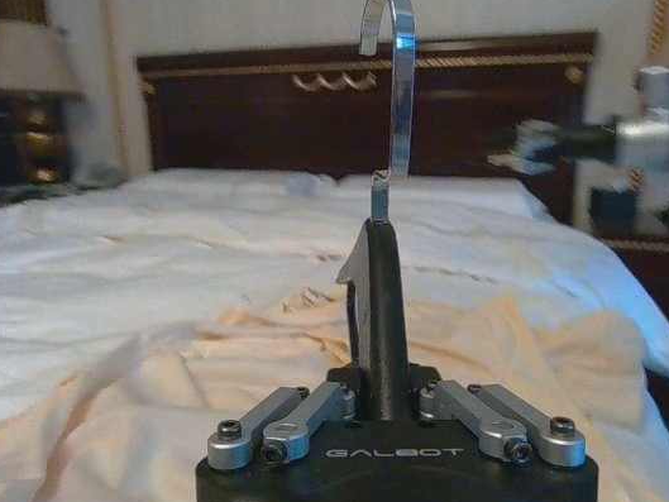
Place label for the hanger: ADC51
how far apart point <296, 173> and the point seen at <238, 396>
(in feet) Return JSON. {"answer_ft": 5.4}
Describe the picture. A black and silver robot gripper holds a hanger with a metal hook in front of a bed with white bedding, a crumpled cream cloth and a dark wooden headboard.
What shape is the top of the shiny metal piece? It is curved like a hook.
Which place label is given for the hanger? ADC51
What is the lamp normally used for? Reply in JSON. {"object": "lamp", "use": "lighting a room"}
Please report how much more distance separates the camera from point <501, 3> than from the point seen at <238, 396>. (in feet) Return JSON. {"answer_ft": 4.3}
